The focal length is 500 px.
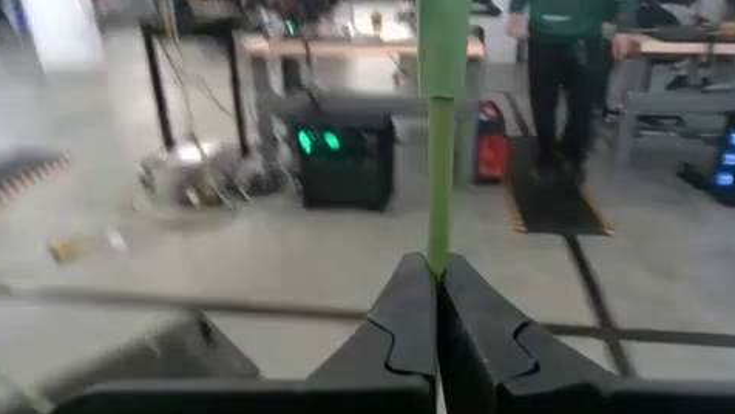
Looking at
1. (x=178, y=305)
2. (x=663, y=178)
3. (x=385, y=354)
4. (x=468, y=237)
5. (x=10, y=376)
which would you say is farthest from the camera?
(x=663, y=178)

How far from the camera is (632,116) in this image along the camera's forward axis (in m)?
2.95

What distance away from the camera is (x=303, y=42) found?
8.621 ft

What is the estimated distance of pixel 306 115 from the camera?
2.69 m

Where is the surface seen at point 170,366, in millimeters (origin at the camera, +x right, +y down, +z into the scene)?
(-366, 298, 948)

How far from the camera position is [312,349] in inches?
71.18

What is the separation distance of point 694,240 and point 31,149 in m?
4.29

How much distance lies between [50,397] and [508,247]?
194.5cm

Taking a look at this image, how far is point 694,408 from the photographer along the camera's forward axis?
3.4 cm

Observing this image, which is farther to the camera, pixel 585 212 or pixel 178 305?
pixel 585 212

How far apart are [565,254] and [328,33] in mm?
1713

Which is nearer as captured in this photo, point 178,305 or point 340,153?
point 178,305

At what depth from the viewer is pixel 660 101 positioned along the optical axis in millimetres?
2863

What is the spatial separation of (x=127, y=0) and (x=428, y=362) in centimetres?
324.4

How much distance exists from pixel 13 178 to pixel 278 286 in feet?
7.36

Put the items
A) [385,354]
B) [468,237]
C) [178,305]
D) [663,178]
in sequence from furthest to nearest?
[663,178] → [468,237] → [178,305] → [385,354]

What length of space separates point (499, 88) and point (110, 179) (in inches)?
137.09

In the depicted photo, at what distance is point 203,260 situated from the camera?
235.7cm

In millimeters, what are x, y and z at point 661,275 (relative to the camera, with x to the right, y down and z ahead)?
(1292, 302, 2141)

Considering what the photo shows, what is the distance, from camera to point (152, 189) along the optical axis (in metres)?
3.04

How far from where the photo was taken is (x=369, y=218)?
269.5cm

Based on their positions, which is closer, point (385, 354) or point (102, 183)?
point (385, 354)

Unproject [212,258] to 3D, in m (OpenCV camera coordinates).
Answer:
(-0.723, 0.241, 2.368)
